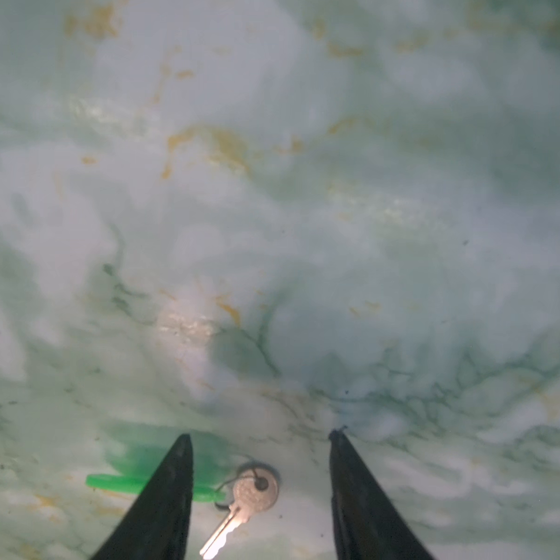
Query: How far to go forward till I'm level with the key?
Result: ~0.009 meters
Query: If I want the jaws centered on the key vertically in the wrist view, how far up or down do I go?
Result: down by 0.032 meters
